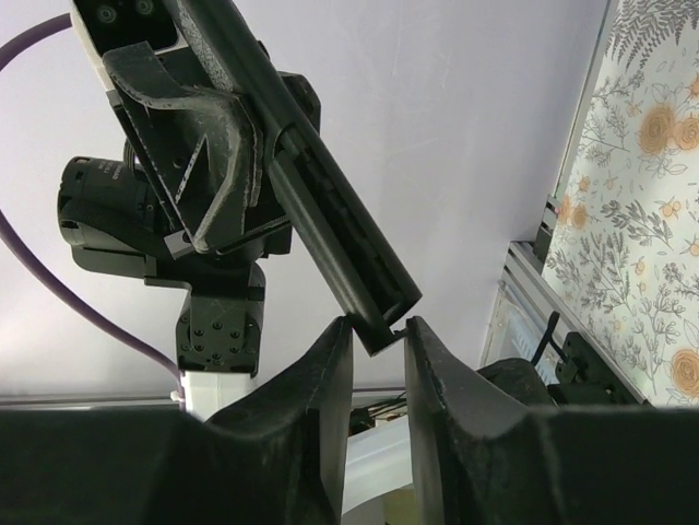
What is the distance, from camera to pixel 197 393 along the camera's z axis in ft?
1.156

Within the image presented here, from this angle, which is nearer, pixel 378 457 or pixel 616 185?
pixel 378 457

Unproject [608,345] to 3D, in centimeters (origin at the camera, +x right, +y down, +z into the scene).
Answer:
(27.6, 8.8, 48.2)

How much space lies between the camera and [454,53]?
586mm

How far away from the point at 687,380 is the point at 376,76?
47.1 centimetres

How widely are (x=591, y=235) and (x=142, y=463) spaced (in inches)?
22.28

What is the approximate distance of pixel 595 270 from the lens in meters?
0.507

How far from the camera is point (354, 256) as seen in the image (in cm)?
13.6

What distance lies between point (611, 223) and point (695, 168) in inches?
4.53

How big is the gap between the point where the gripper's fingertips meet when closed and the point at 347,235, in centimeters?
3.2

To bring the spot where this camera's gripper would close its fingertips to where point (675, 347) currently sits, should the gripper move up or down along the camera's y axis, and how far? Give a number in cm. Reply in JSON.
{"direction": "down", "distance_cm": 5.4}

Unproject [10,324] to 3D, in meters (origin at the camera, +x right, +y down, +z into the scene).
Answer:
(-0.492, 0.090, 0.716)

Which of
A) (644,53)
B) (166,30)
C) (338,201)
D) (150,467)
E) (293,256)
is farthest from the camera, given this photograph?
(293,256)

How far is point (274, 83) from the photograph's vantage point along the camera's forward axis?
146 millimetres

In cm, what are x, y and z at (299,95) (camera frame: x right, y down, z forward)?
(-1.6, -5.4, 15.5)

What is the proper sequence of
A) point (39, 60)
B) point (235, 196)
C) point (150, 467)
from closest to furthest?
point (150, 467), point (235, 196), point (39, 60)

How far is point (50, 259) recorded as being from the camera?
0.671m

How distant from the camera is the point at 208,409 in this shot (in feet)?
1.186

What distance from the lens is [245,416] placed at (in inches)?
2.89

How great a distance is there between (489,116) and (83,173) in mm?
507

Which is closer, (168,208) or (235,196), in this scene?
(235,196)

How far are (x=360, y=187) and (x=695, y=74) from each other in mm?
401

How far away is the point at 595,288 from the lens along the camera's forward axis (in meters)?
0.506

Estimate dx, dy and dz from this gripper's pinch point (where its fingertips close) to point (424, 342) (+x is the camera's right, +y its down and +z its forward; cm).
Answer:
(0.8, -0.1, -3.5)

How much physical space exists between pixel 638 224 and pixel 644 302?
0.249 ft

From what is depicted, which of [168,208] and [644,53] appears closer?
[168,208]

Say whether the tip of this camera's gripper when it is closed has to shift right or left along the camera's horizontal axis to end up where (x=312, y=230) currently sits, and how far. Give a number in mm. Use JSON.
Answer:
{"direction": "left", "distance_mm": 20}
